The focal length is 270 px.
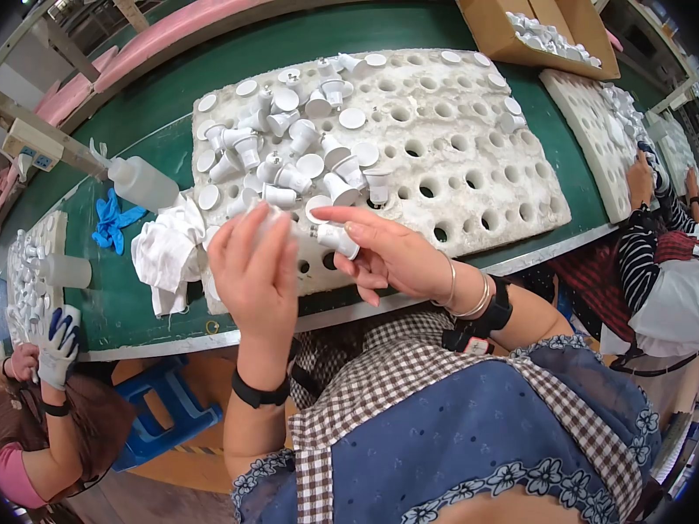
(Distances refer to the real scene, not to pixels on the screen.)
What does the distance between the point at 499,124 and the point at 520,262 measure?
0.224m

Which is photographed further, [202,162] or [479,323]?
[202,162]

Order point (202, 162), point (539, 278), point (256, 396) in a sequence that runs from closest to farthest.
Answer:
point (256, 396) → point (202, 162) → point (539, 278)

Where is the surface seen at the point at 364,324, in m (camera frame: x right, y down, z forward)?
(0.024, 0.097, 0.407)

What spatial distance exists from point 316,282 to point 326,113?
0.226 metres

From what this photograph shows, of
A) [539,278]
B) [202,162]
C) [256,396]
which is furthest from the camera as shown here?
[539,278]

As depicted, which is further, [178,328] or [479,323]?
[178,328]

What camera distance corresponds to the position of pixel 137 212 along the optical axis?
0.346 meters

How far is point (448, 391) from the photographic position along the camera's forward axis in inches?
7.67

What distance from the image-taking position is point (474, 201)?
0.315 metres

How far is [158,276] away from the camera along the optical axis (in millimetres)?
295

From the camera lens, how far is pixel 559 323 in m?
0.263

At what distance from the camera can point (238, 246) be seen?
212mm

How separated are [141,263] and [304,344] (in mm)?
320

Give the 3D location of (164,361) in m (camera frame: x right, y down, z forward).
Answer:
(-0.773, 0.424, 0.876)

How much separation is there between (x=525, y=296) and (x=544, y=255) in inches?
5.24

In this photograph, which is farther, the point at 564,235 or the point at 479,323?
the point at 564,235

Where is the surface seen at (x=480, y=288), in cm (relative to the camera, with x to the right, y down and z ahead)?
(13.2, 2.7, 24.8)

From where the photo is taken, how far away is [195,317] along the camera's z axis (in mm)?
338

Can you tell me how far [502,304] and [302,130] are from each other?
12.33 inches

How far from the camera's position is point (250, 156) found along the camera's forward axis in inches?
11.87

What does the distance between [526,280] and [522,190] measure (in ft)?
1.943

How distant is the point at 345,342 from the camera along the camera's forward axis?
401 millimetres
